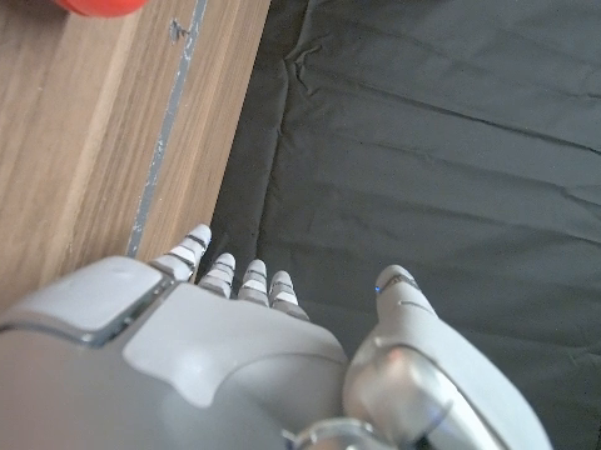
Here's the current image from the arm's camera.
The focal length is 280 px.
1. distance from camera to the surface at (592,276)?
0.595 metres
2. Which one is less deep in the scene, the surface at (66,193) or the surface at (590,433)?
The surface at (66,193)
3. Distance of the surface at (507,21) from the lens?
0.595 metres
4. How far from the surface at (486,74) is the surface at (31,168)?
0.714 metres
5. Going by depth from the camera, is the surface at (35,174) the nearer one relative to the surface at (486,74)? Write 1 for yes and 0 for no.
1
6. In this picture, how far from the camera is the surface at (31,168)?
0.113 metres
